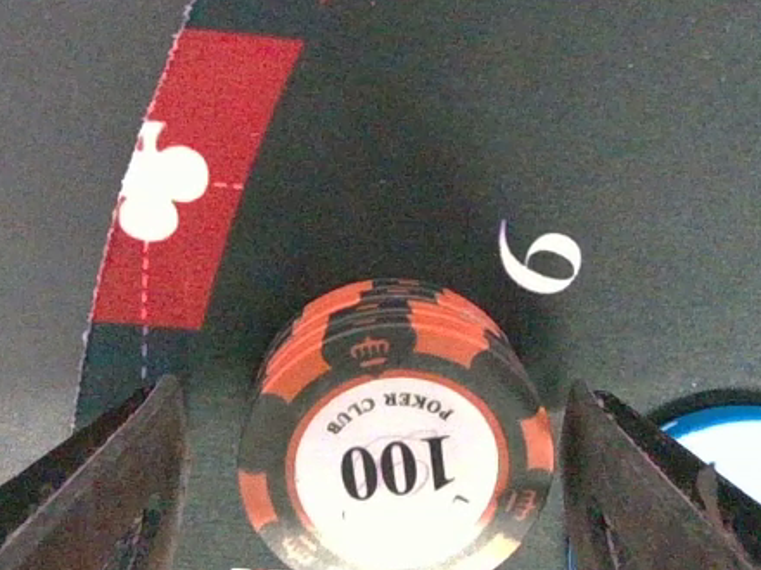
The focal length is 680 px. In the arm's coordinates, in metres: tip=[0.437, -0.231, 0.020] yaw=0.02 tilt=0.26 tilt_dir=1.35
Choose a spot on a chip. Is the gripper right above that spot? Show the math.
Chip: pixel (398, 444)
Going straight down, the gripper lands at: (376, 423)
Error right in the image ~ 0.002 m
Error up in the image ~ 0.005 m (measured parallel to the ground, though from here the point appears below the landing spot)
Image right, in the arm's axes = (cos(yaw), sin(yaw)) = (cos(0.02), sin(0.02)) = (1.000, 0.020)
Image up, in the arm's axes = (-sin(yaw), cos(yaw)) = (-0.020, 1.000)
Move = error right * image right + error up * image up = 0.002 * (1.000, 0.020) + 0.005 * (-0.020, 1.000) = (0.002, 0.005) m
Target = tip + move = (0.437, -0.231) + (0.002, 0.005) = (0.439, -0.226) m
Distance to move = sqrt(0.002**2 + 0.005**2) = 0.005 m
Lined up (within 0.02 m)? 0.005 < 0.02, so yes
